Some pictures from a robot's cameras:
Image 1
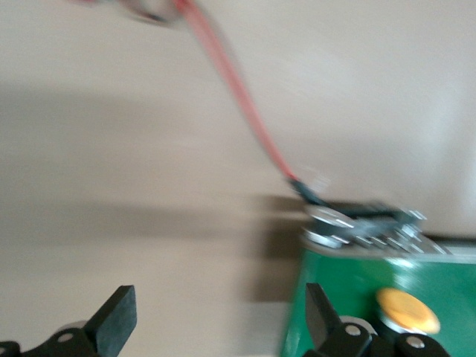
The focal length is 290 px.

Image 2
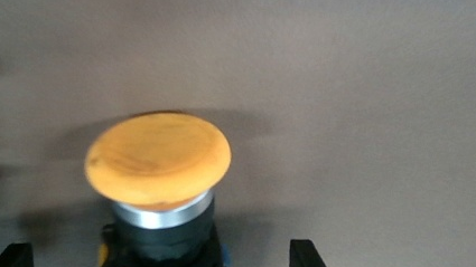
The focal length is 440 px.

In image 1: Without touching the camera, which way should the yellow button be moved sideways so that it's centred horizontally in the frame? Left.
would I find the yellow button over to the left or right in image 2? Left.
